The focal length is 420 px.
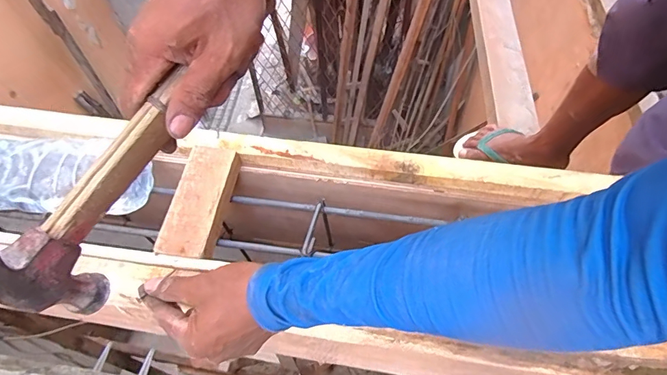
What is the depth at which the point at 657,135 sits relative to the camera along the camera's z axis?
0.459 metres

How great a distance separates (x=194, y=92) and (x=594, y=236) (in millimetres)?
247

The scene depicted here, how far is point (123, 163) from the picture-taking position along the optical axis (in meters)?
0.271

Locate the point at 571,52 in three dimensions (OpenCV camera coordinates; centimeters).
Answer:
(112.5, -63.8, 197.3)

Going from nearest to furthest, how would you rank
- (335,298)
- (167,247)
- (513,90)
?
(335,298)
(167,247)
(513,90)

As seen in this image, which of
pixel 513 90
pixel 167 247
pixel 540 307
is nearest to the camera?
pixel 540 307

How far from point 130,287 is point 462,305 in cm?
33.8

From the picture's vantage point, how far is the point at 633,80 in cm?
67.7

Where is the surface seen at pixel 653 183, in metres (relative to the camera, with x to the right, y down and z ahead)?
(0.148, -0.002, 0.194)

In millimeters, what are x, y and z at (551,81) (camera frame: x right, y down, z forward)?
(1057, -514, 2025)

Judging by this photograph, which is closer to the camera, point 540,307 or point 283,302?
point 540,307

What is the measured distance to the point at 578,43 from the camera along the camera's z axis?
6.405ft

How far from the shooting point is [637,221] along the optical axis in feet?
0.639

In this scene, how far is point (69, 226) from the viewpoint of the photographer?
0.849 feet

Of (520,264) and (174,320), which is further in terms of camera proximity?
(174,320)

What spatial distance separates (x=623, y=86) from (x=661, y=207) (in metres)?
0.636

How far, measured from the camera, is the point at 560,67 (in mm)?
2005

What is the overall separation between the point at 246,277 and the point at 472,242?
0.619 feet

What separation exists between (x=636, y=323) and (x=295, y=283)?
0.707ft

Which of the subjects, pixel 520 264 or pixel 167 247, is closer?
pixel 520 264

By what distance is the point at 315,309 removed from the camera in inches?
12.47

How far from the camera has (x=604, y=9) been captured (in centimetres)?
134.6

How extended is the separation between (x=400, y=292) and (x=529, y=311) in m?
0.081
